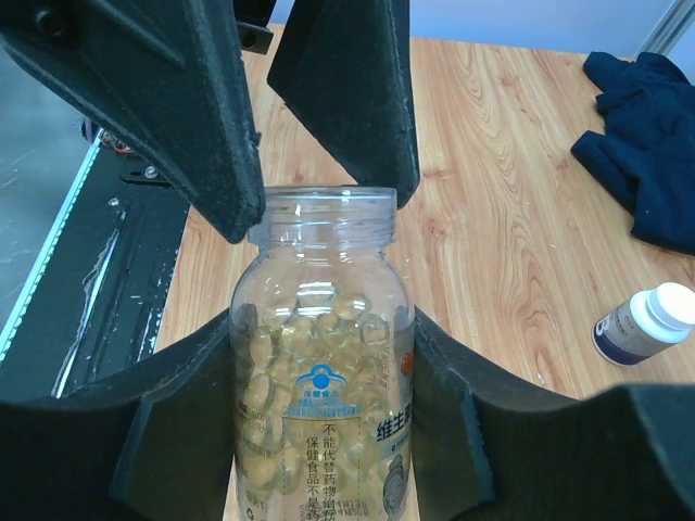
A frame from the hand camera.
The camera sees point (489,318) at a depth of 42.0 cm.
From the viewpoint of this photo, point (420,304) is 42.1 cm away.
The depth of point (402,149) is 12.4 cm.
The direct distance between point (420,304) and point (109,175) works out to 36.8 cm.
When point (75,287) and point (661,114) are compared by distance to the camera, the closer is point (75,287).
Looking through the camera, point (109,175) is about 46.6 cm away.
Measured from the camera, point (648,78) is 64.0 cm away.
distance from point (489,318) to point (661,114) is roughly 43.4 cm
